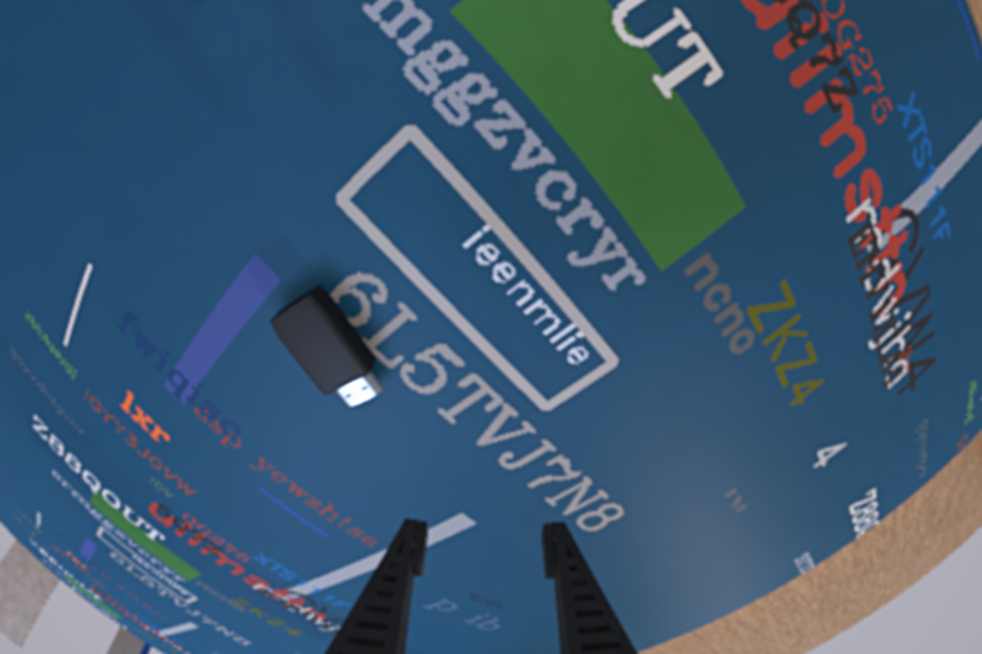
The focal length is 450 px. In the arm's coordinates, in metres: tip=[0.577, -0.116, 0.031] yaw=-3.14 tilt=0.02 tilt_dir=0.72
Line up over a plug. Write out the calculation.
Plug: at (327, 346)
Where the gripper would land: (489, 394)
Offset right in the image ≈ -0.053 m
Offset up in the image ≈ 0.025 m
Image right, in the arm's axes = (cos(yaw), sin(yaw)) = (cos(-3.14), sin(-3.14)) = (-1.000, -0.002)
Image up, in the arm's axes = (-sin(yaw), cos(yaw)) = (0.002, -1.000)
Move = offset right · image right + offset up · image up = -0.053 · (-1.000, -0.002) + 0.025 · (0.002, -1.000) = (0.053, -0.025) m
Target = tip + move = (0.577, -0.116) + (0.053, -0.025) = (0.630, -0.141) m
Distance to move = √(0.053² + (-0.025)²) = 0.059 m
Lined up to begin with (within 0.02 m)? 0.059 ≥ 0.02, so no
